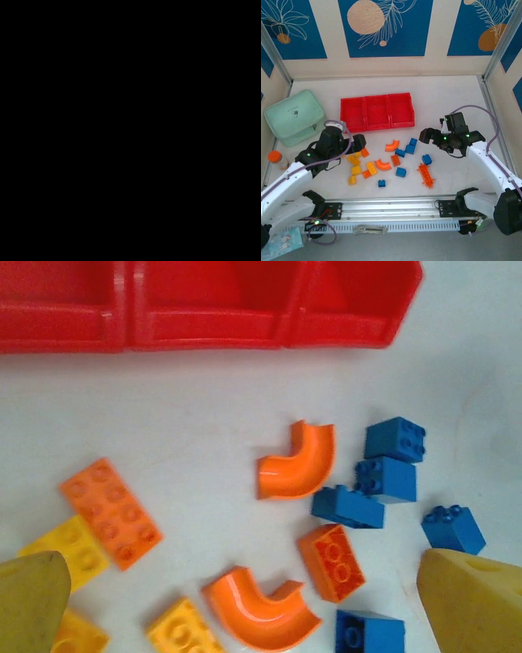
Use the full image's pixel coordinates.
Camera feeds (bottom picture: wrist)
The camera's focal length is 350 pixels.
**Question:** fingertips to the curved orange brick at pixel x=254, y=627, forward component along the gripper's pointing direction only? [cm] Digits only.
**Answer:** 8.4

